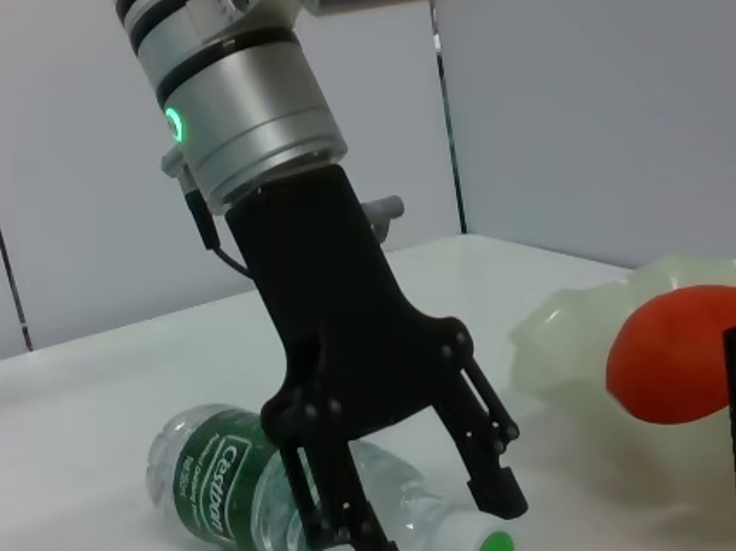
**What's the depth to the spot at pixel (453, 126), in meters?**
About 0.958 m

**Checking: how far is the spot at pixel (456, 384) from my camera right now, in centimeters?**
About 35.4 cm

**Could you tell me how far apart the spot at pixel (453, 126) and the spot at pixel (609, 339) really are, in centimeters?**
About 44.9 cm

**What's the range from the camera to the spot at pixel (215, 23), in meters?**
About 0.330 m

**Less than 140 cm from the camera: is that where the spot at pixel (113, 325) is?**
Yes

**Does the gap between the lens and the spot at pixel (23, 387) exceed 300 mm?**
Yes

